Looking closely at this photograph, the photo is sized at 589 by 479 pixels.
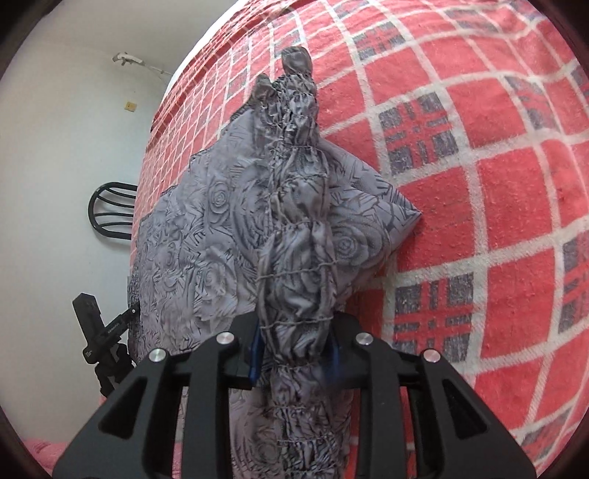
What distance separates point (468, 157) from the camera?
3.21 inches

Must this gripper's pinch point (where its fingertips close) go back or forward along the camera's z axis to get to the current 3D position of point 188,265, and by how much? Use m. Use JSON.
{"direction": "forward", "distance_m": 0.043}

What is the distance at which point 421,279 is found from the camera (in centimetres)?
9.5

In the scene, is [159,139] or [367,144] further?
[159,139]

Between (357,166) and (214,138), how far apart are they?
22.8 centimetres

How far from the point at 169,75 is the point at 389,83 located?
203.3cm

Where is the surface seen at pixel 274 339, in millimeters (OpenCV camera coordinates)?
(-8, 38, 81)

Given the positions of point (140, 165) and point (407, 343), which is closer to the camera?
point (407, 343)

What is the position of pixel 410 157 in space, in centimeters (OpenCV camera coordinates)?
(6.1, -4.4, 10.2)

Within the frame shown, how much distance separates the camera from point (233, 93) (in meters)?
0.252

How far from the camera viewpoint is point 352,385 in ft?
0.203

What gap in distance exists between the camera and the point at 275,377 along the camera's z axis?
0.272ft

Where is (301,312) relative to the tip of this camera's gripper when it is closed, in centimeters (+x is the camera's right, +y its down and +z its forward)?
(0.1, -1.1, -4.9)

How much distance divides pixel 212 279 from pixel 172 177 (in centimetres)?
31.0

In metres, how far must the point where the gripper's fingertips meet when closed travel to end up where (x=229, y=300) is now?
0.044

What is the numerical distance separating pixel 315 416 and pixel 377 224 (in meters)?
0.089

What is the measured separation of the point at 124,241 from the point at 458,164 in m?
1.444

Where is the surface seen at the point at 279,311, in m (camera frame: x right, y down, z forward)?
(-0.006, 0.026, 0.082)

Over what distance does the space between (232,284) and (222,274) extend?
12mm

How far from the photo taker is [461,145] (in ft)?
0.274

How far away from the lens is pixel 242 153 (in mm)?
147

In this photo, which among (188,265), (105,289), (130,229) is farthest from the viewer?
(130,229)

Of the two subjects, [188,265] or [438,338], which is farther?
[188,265]

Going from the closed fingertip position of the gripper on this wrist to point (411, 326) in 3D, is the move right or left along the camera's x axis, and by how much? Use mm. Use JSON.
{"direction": "right", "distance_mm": 56}

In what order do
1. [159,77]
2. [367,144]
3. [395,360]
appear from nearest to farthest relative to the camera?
1. [395,360]
2. [367,144]
3. [159,77]

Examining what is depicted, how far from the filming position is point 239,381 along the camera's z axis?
2.51 inches

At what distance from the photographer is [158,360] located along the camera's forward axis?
6.1 cm
